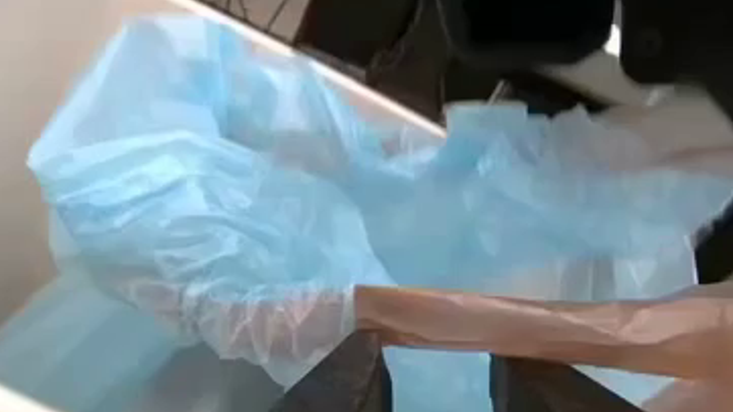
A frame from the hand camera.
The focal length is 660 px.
The camera is separated from point (539,406) by 81 millimetres.
Point (644,327) sits 87 millimetres from the camera.
In this image, the depth of point (719,248) is roughly 630 millimetres.
Point (719,248) lies at a distance from point (729,39) of about 574 millimetres.
Seen from the camera, point (729,39) lies at a depth of 132 millimetres.
Point (681,1) is at a depth of 132 millimetres.
The nearer to the camera, of point (23,25) and point (567,360), is point (567,360).
